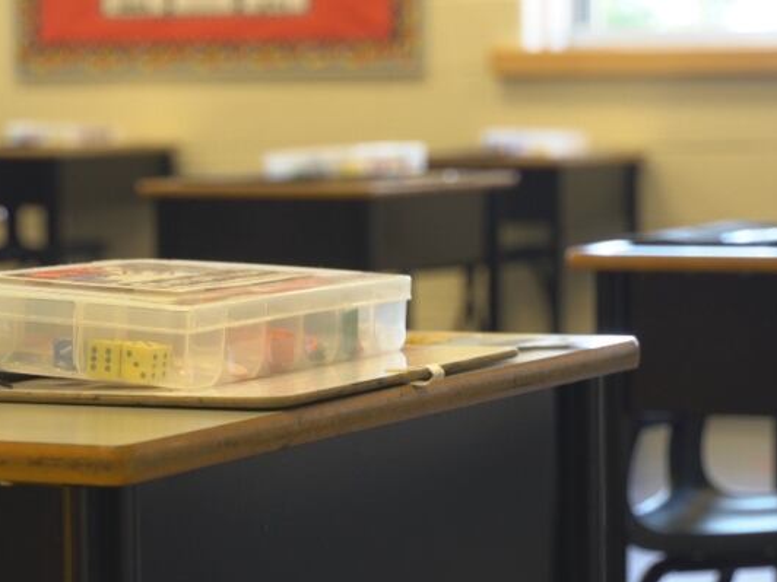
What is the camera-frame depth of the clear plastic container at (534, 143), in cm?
570.7
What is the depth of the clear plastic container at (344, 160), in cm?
487.1
